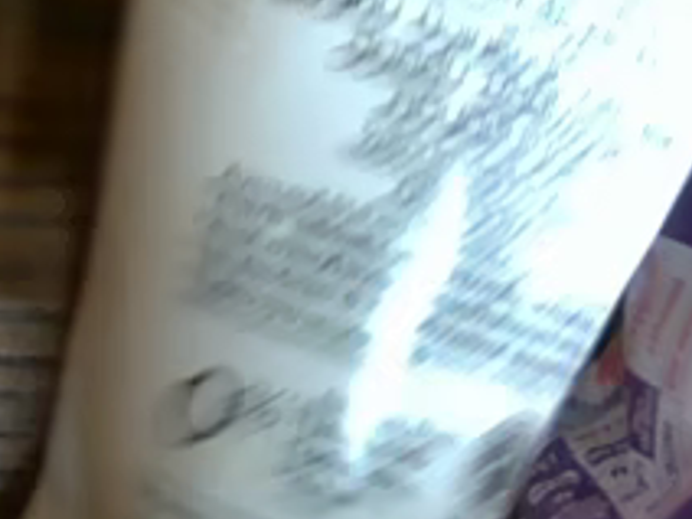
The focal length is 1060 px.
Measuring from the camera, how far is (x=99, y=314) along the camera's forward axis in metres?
0.09

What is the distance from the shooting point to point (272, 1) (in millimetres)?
82

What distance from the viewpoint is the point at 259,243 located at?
0.08m

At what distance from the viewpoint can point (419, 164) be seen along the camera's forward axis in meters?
0.09

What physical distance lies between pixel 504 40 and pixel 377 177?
0.01m

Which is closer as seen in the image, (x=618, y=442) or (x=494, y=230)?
(x=494, y=230)

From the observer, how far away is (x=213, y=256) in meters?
0.09

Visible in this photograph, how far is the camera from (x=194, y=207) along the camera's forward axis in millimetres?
85

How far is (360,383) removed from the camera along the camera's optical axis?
8.7 centimetres

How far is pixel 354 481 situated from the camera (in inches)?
3.46

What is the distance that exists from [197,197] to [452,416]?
28mm

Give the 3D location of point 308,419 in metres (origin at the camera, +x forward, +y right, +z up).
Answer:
(0.086, -0.003, -0.013)

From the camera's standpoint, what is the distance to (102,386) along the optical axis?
9.0 centimetres

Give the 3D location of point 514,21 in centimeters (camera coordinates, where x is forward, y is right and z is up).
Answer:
(8.5, 1.3, 1.9)

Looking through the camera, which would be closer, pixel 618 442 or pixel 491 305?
pixel 491 305

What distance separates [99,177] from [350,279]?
0.04m

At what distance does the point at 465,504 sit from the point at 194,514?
0.075ft

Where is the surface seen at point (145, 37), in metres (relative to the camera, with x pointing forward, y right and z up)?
(0.087, -0.017, 0.018)

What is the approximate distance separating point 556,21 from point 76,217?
60 millimetres
